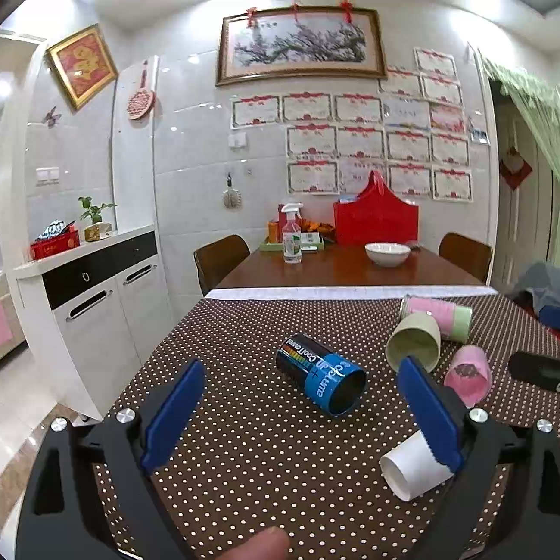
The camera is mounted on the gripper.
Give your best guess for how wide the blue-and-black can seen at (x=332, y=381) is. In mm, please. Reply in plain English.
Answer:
roughly 62 mm
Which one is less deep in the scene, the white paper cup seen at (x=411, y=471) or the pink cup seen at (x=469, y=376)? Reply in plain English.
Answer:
The white paper cup is nearer the lens.
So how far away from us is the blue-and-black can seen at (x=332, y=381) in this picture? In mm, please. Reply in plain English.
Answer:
Its depth is about 275 mm.
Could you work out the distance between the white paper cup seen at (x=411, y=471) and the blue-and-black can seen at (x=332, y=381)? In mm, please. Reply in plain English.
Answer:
approx 133 mm
